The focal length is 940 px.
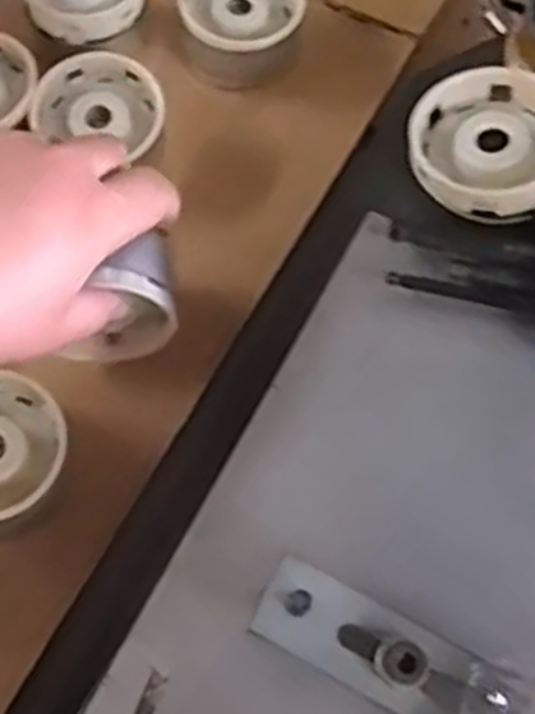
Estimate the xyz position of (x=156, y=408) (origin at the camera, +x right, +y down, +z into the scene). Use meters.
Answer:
(-0.052, 0.024, 0.440)

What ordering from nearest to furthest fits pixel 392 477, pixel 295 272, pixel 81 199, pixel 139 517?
pixel 81 199 < pixel 392 477 < pixel 139 517 < pixel 295 272

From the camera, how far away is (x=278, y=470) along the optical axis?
1.195 ft

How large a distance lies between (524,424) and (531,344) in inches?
1.28

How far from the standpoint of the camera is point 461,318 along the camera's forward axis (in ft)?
1.290

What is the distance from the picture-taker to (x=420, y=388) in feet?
1.257

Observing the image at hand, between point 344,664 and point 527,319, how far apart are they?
15.7cm

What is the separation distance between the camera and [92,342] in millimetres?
437

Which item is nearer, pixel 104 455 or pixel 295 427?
pixel 295 427

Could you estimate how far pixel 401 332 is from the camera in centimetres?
39.0

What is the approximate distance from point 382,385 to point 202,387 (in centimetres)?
10.0

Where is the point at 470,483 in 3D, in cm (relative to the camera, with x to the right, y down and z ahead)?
(7.6, 4.7, 37.7)

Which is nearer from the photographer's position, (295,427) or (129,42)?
(295,427)

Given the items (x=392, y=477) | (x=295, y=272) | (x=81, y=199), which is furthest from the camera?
(x=295, y=272)

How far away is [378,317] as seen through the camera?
392 millimetres

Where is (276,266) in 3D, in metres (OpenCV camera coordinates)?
(0.004, -0.046, 0.474)

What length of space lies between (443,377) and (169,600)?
0.138m

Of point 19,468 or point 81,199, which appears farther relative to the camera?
point 19,468

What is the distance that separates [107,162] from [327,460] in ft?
0.467

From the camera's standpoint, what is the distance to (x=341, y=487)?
367mm

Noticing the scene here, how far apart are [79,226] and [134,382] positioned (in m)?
0.120

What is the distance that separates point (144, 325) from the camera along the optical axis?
43.4cm

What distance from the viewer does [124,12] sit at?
1.572 ft
